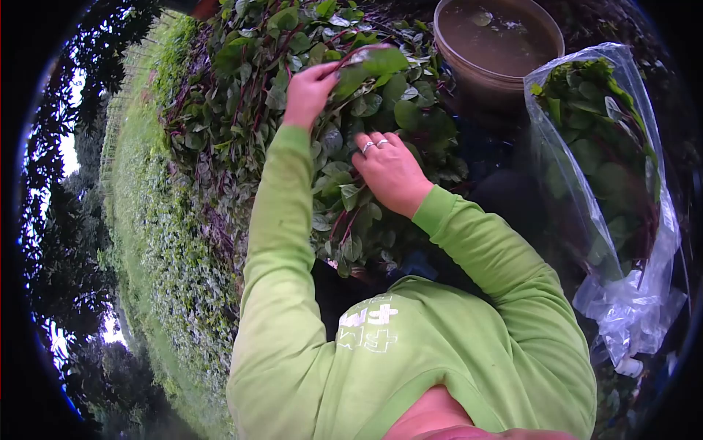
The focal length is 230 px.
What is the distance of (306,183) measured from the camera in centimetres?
34.4

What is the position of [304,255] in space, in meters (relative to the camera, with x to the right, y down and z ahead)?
(-0.095, 0.062, 0.349)

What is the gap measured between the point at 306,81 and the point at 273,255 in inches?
10.63

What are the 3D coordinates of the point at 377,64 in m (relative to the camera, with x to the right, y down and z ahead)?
(0.025, -0.280, 0.343)

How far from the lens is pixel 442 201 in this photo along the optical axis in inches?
11.38

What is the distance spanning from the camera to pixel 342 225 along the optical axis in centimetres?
42.3

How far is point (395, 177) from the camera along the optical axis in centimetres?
31.5

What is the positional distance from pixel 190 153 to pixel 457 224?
985 mm

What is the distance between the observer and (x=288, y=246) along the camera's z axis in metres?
0.320

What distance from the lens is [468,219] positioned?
275mm

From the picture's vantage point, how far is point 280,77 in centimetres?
41.7

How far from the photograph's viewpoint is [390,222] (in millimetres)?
656

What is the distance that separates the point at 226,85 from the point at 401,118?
0.566 meters

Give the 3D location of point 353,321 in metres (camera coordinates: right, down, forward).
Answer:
(-0.015, 0.142, 0.283)

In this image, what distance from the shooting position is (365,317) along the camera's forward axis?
0.909 feet

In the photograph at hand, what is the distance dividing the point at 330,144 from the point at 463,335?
0.448 metres

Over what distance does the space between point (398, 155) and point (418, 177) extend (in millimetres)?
43
